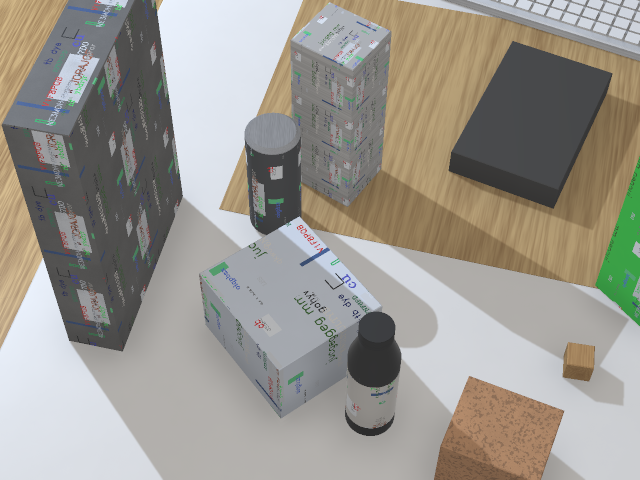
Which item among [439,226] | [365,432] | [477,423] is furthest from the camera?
[439,226]

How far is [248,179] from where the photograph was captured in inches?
44.11

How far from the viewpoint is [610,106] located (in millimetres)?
1285

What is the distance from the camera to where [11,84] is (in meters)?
2.212

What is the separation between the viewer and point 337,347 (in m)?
1.018

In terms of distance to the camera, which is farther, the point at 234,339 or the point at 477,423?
the point at 234,339

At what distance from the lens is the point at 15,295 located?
191.5cm

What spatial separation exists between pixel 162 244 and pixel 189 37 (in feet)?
1.015

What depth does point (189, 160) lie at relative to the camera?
4.046 feet

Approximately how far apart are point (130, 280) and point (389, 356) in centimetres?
27.1

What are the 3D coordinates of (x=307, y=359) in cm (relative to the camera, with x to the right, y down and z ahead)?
(-1.1, 10.4, 99.7)

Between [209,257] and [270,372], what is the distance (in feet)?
0.641

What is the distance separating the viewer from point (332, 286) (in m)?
1.030

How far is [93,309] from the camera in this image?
3.403ft

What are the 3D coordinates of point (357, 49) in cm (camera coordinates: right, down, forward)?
(3.4, -17.5, 105.4)

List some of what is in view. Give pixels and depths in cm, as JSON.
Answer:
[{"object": "box", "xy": [286, 313], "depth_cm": 101.2}, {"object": "cube", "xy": [578, 361], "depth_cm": 105.6}]

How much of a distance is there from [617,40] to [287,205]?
1.541 feet

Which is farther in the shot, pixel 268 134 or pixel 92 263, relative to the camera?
pixel 268 134
